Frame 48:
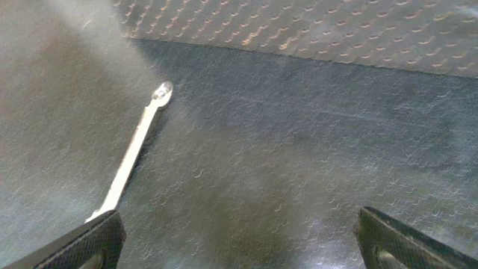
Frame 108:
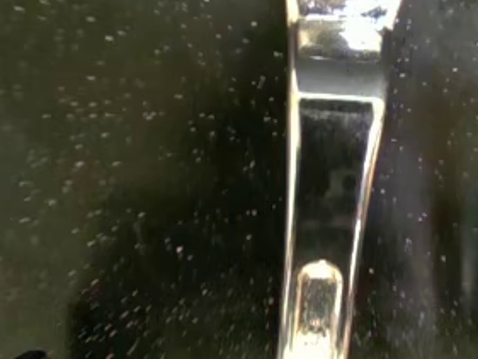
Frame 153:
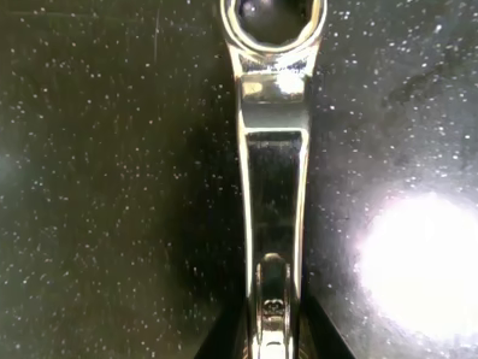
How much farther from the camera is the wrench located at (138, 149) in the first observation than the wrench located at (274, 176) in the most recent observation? 19.2 cm
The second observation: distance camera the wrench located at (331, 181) 9.8 cm
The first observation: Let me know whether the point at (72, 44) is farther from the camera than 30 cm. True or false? True
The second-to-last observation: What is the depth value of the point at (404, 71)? 9.4 cm
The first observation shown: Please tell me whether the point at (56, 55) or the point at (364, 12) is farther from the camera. The point at (56, 55)
